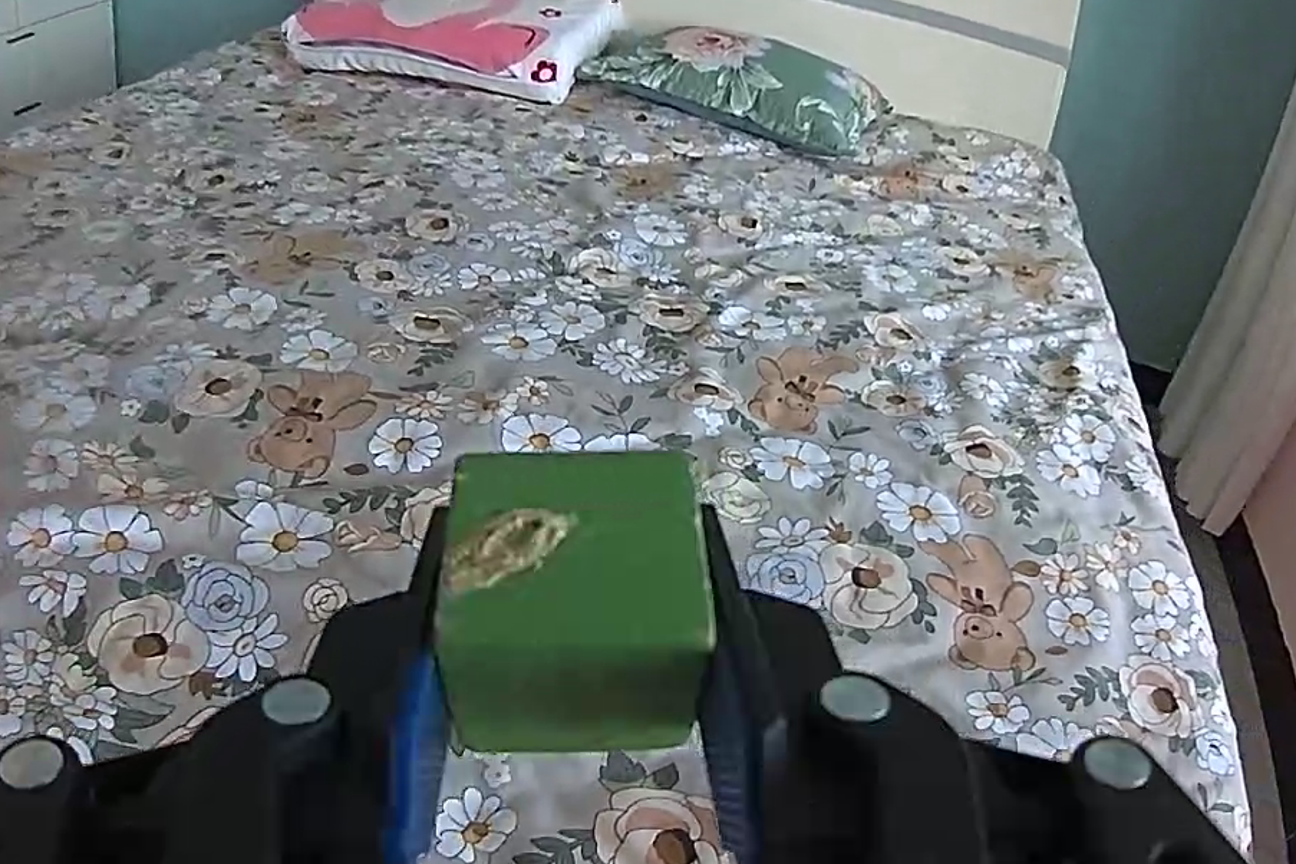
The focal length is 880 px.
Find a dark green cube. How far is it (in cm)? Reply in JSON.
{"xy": [576, 603], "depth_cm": 9.0}
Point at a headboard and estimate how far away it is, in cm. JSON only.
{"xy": [950, 7], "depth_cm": 165.6}
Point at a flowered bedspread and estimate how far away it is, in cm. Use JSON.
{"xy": [65, 435], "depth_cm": 70.1}
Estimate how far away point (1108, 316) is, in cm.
113.7
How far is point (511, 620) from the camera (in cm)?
8.9
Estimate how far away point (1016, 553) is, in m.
0.702
